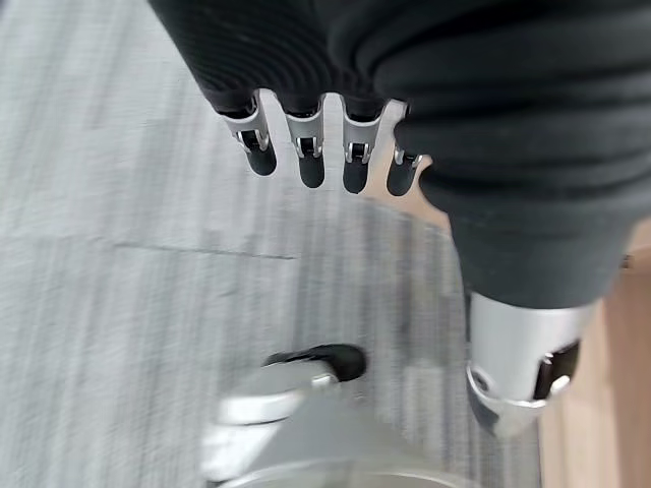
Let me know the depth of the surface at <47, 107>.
About 0.613 m from the camera.

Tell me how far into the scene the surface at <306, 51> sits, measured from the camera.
I'd say 0.066 m.

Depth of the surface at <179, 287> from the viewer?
Looks like 0.573 m.

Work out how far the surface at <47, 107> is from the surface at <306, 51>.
0.815 m or so.

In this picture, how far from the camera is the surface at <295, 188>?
About 0.650 m from the camera.

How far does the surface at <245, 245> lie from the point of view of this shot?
0.608 m.

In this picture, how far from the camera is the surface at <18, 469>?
Its depth is about 0.481 m.

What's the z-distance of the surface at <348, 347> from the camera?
Roughly 0.582 m from the viewpoint.

